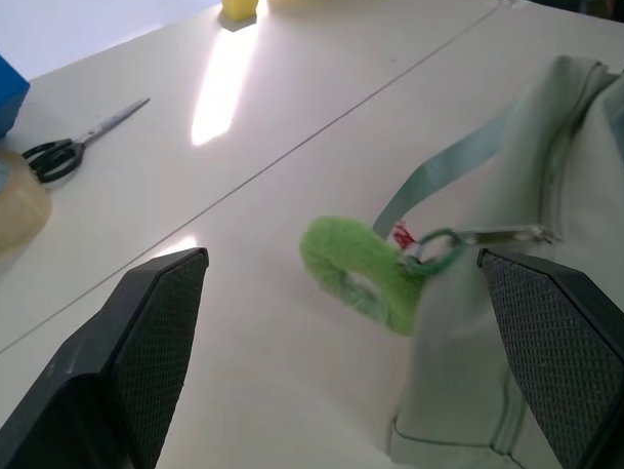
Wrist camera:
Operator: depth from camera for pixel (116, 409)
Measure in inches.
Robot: 2.4 inches from the camera.
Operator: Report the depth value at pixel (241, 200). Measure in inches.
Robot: Somewhere near 15.0 inches.
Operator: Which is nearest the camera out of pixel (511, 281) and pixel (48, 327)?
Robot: Pretty sure it's pixel (511, 281).
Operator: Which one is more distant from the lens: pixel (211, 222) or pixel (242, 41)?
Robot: Probably pixel (242, 41).
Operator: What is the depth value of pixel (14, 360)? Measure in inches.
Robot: 11.2 inches.
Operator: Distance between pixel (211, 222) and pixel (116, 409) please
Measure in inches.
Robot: I get 12.3 inches.
